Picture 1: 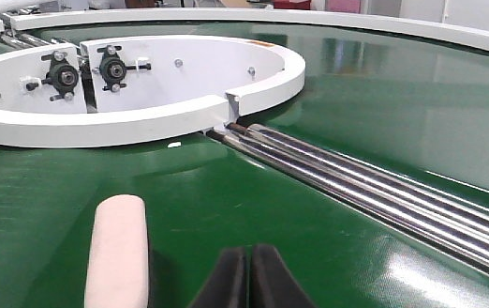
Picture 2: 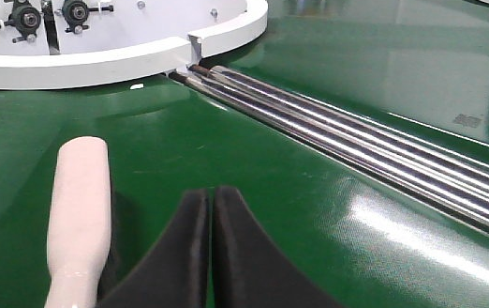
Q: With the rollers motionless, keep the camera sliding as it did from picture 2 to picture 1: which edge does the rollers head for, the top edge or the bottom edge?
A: the bottom edge
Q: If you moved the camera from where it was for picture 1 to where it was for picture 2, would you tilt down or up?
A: down
